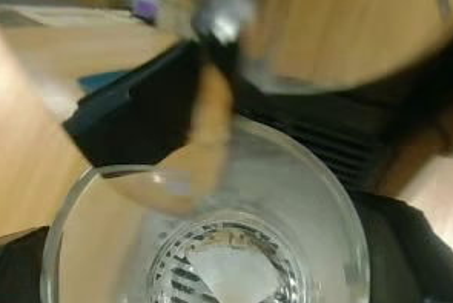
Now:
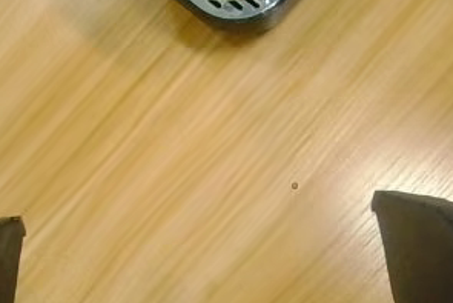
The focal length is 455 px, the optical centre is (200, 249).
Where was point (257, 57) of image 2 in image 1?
out of view
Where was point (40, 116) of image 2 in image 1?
out of view
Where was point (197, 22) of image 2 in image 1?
out of view
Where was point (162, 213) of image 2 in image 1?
out of view
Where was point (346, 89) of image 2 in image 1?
out of view
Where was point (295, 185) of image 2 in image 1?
out of view
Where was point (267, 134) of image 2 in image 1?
out of view
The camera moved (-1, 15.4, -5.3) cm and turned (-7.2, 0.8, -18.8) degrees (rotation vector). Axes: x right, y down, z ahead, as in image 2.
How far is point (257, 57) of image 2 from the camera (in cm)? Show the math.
Same point in image 1: out of view, so can't triangulate
Depth by eye ≈ 25.6 cm
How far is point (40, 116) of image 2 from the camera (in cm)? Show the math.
Same point in image 1: out of view, so can't triangulate
Depth by eye ≈ 26.4 cm
